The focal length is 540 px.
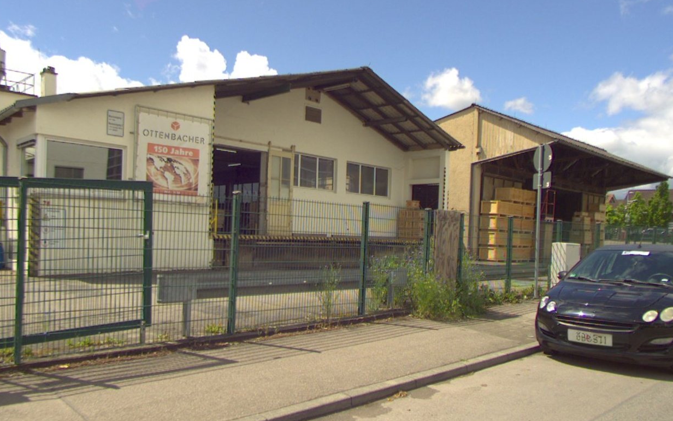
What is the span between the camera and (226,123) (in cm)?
1777

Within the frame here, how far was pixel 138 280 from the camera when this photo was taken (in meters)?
11.2

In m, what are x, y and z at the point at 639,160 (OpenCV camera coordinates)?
(16.66, -2.61, 32.83)

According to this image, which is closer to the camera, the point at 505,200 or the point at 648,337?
the point at 648,337

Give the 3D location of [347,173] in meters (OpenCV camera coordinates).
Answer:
(0.40, -1.44, 22.12)

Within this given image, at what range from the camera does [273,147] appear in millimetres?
19201

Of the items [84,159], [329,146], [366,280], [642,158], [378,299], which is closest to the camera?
[366,280]

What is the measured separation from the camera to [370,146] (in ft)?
76.2

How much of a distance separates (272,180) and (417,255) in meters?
10.2

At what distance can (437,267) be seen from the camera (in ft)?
32.1

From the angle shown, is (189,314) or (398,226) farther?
(398,226)

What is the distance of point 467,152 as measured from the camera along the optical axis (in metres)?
27.9

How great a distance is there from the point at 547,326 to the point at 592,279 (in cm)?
88

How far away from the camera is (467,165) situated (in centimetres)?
2790

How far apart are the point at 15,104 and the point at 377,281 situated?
864 cm

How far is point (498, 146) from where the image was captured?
2700 cm

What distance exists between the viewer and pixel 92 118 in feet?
40.6

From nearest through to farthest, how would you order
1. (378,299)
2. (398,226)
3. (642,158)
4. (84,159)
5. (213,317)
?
(213,317) → (378,299) → (84,159) → (398,226) → (642,158)

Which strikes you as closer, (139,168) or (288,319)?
(288,319)

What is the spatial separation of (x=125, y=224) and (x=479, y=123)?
19.5 meters

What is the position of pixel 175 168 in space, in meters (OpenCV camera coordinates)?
(-4.25, -1.07, 13.92)

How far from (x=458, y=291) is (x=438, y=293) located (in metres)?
0.37

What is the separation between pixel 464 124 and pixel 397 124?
240 inches
